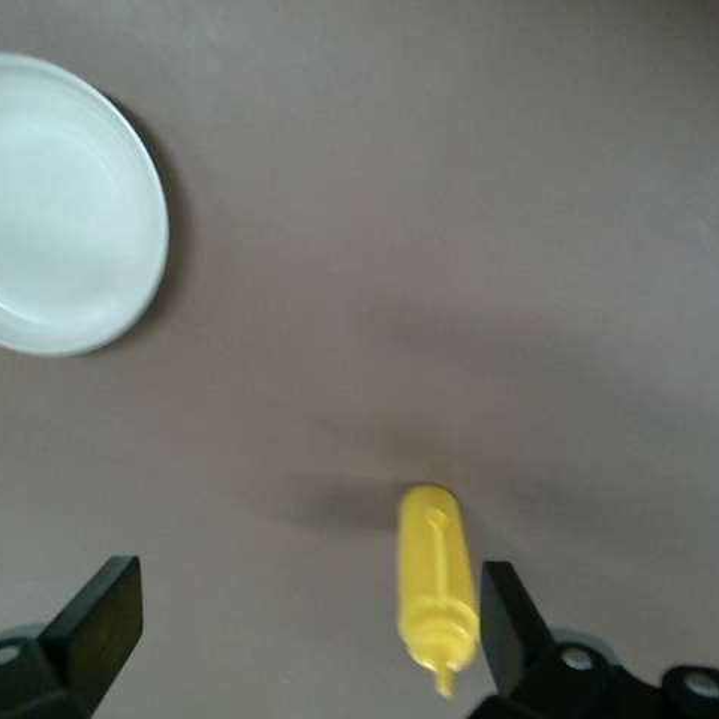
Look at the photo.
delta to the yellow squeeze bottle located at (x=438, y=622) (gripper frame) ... Right by 60 mm, down by 109 mm, forward by 156 mm.
